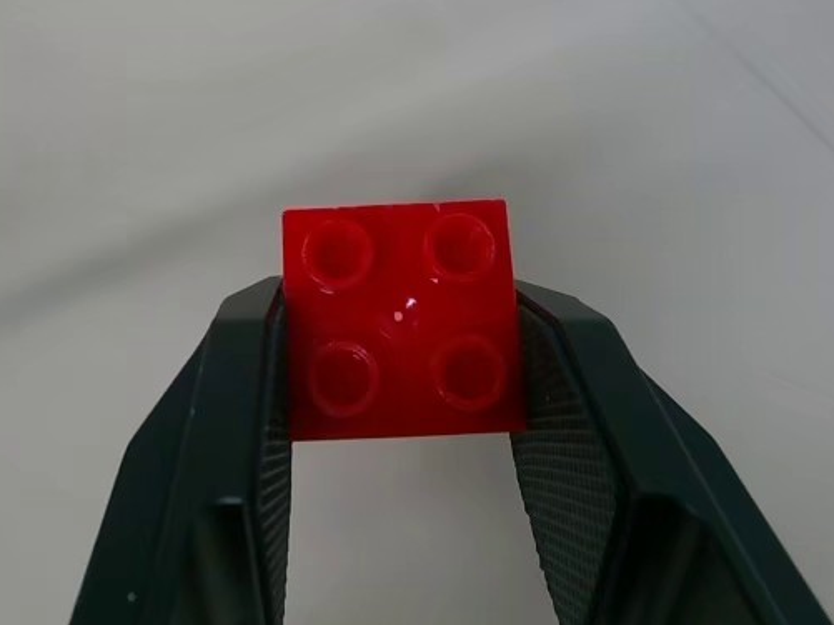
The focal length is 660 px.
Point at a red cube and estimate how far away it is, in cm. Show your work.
Location: (403, 319)
Edge pixels: (397, 205), (407, 435)
Size in pixels = √((407 - 397)² + (435 - 205)²) = 230 px
Actual size ≈ 2.9 cm
Depth = focal length · actual size / size in pixels = 660 · 2.9 / 230 = 8.3 cm
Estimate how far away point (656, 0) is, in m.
0.183
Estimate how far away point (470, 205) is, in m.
0.086
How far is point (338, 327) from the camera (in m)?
0.083
